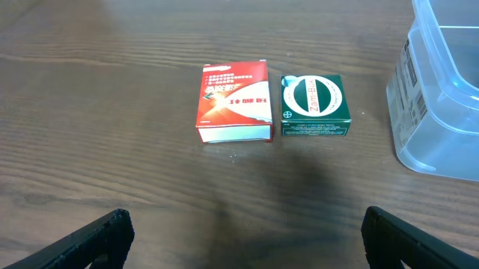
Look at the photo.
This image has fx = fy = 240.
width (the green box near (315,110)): 6.0 centimeters
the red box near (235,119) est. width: 6.9 centimeters
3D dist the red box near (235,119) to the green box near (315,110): 7.5 centimeters
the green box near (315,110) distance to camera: 22.6 centimeters
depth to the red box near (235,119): 22.6 centimeters
